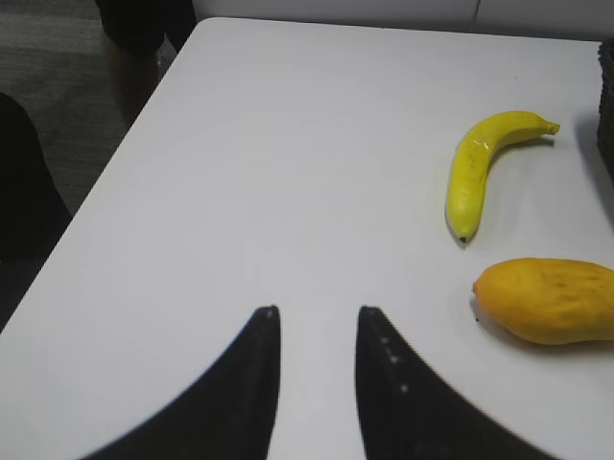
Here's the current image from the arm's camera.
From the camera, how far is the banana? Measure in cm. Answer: roughly 40.4 centimeters
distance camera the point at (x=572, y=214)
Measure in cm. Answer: roughly 40.2 centimeters
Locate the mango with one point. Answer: (x=547, y=300)
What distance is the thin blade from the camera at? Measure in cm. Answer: not found
